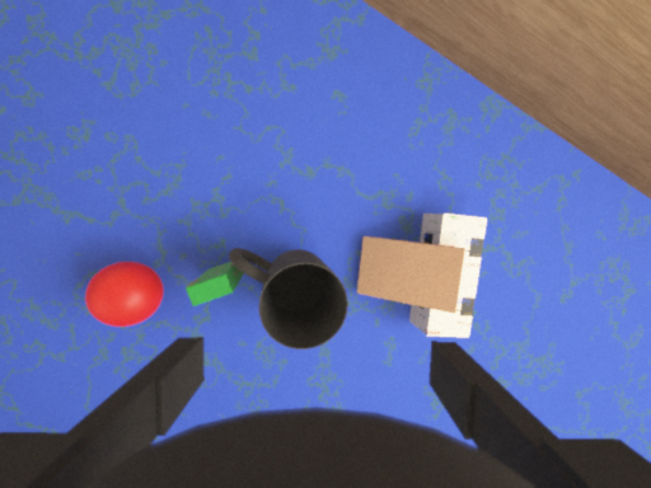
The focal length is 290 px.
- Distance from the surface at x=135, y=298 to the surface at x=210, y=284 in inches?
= 3.0
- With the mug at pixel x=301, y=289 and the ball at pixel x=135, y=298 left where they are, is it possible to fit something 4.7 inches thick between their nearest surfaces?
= Nope
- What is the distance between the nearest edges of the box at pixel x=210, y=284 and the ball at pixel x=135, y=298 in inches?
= 1.6
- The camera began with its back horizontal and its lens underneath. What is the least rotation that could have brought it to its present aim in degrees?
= 11
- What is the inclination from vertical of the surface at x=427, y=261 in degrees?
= 57
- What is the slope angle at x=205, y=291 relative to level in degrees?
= 0
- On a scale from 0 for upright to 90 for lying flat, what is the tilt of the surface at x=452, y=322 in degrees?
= 90
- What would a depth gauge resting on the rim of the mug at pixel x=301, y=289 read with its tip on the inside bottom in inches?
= 3.6
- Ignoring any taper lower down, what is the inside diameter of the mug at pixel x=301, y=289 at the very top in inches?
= 2.8
